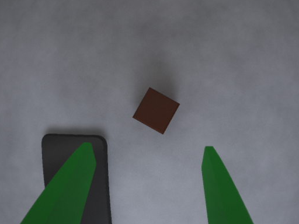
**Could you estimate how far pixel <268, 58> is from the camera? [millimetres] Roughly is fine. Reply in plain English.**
In camera coordinates, pixel <268, 58> has a depth of 182 millimetres.

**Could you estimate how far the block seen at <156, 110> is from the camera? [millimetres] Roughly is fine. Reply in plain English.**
In camera coordinates, the block seen at <156, 110> has a depth of 156 millimetres.

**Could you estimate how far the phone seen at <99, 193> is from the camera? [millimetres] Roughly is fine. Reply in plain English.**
In camera coordinates, the phone seen at <99, 193> has a depth of 174 millimetres.

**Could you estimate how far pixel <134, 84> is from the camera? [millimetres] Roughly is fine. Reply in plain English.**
In camera coordinates, pixel <134, 84> has a depth of 186 millimetres.

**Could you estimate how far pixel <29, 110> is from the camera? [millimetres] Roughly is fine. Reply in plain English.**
In camera coordinates, pixel <29, 110> has a depth of 190 millimetres.

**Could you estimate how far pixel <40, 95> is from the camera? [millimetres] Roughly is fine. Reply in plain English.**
In camera coordinates, pixel <40, 95> has a depth of 190 millimetres.

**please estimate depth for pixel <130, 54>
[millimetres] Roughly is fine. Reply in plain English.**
The distance between the camera and pixel <130, 54> comes out to 188 millimetres.

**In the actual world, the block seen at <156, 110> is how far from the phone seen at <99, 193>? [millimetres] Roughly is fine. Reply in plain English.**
A straight line from the block seen at <156, 110> to the phone seen at <99, 193> would be 94 millimetres long.

